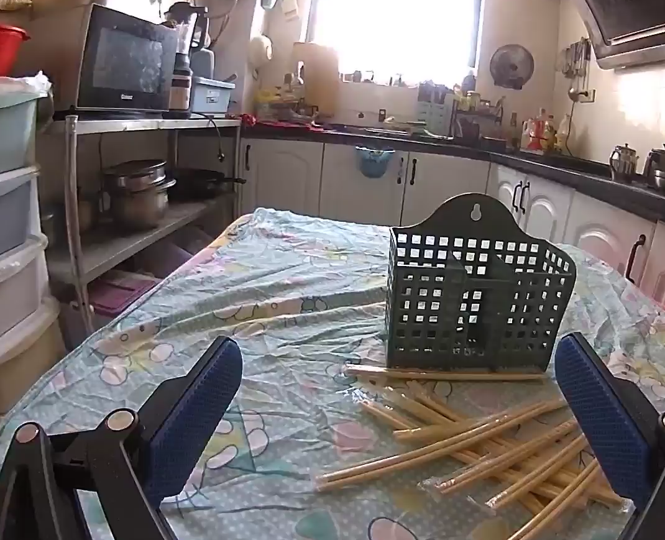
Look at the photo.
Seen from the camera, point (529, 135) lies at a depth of 71.4 inches.
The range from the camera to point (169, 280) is 19.3 inches.
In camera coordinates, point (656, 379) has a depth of 11.7 inches.
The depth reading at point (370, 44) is 82.9 inches.
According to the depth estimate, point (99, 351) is 12.7 inches from the camera.
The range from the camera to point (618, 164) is 41.8 inches.
